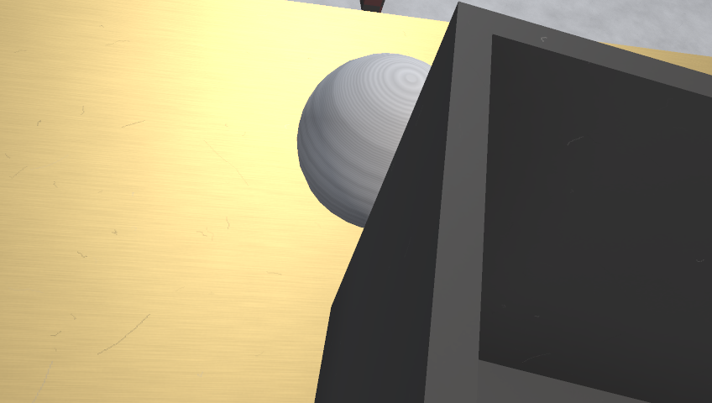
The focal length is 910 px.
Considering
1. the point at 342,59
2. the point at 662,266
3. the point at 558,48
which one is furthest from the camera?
the point at 342,59

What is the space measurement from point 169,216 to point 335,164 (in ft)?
0.191

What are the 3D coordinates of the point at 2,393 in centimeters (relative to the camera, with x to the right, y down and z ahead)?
(-9.3, 5.0, 24.0)

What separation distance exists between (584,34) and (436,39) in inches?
58.76

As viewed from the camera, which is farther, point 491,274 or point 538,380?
point 538,380

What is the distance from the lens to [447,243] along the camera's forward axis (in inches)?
5.90

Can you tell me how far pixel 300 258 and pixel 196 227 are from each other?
0.034 meters

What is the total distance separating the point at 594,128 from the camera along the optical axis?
20.5 centimetres

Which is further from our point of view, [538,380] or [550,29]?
[538,380]

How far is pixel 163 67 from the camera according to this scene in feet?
1.085

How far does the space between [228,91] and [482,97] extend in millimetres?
172

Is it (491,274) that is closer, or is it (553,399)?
(491,274)

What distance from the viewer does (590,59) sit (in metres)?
0.192

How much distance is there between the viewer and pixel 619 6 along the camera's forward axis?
188.7 centimetres

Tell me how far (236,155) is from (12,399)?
111 millimetres

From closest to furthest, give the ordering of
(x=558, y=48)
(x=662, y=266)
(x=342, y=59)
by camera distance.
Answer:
1. (x=558, y=48)
2. (x=662, y=266)
3. (x=342, y=59)

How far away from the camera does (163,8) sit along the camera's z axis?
351 mm

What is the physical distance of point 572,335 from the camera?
264mm

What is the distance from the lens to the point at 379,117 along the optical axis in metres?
0.266

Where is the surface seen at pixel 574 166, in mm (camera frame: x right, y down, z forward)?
(51, -8, 214)

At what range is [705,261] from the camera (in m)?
0.233

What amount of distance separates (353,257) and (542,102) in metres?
0.080

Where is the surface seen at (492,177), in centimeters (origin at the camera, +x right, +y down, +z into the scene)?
(3.3, -0.6, 22.0)
